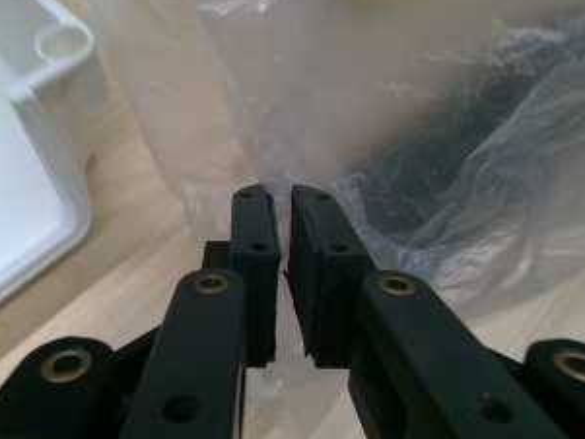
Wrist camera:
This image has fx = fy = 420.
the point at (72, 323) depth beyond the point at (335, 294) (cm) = 9
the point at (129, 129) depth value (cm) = 21
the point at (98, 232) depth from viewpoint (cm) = 19
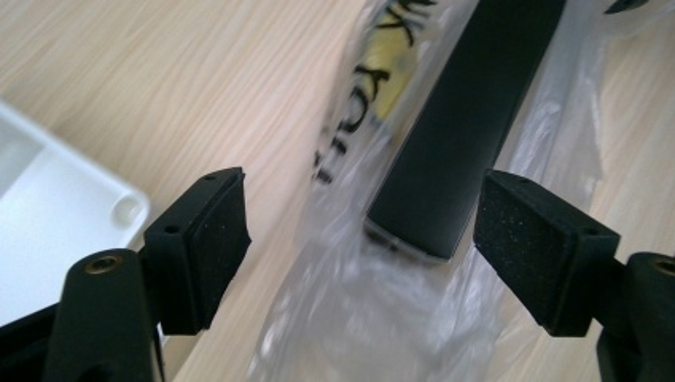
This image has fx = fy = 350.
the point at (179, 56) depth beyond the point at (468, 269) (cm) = 6
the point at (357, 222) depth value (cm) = 23
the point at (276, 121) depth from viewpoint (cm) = 26
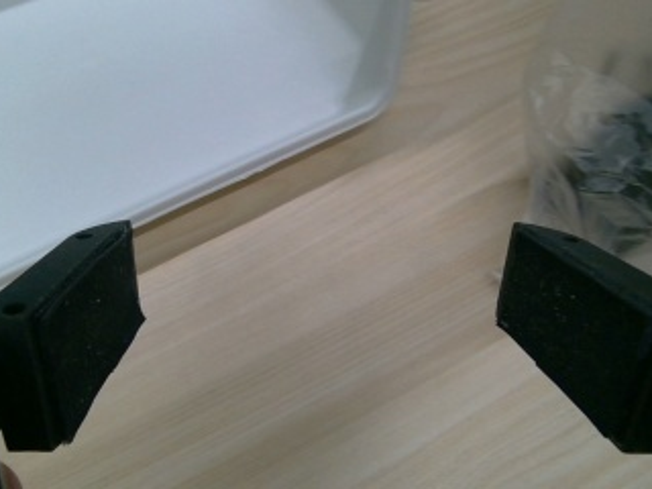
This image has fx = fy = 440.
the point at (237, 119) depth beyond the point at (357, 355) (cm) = 4
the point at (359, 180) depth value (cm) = 22
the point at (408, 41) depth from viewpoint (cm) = 26
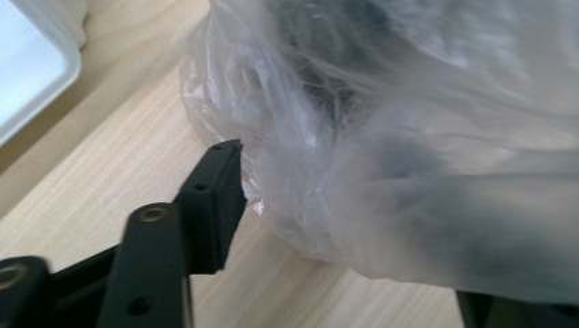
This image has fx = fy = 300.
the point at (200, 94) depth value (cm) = 15
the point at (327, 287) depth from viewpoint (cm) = 14
